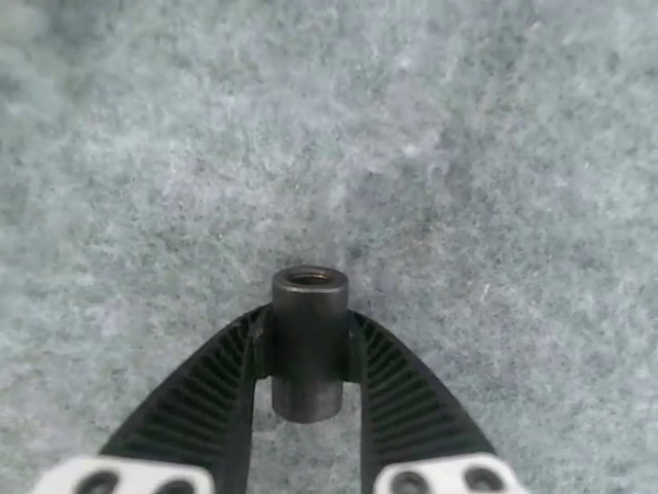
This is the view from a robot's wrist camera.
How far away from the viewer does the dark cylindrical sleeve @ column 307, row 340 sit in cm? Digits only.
11.1
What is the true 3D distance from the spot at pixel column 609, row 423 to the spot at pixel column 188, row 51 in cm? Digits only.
16.4
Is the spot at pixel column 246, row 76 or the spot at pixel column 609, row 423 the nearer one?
spot at pixel column 246, row 76
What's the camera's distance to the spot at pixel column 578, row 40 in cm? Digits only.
12.6
